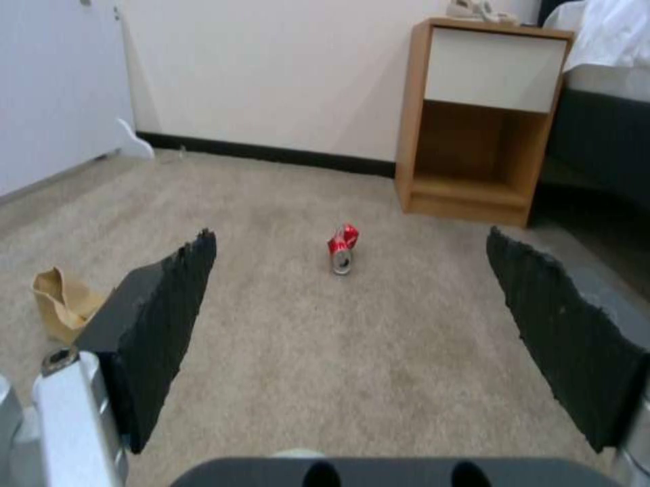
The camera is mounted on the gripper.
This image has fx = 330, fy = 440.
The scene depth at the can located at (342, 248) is 29 in.
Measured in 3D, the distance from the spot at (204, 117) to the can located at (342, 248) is 37 in.
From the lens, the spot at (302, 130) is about 54 in away.
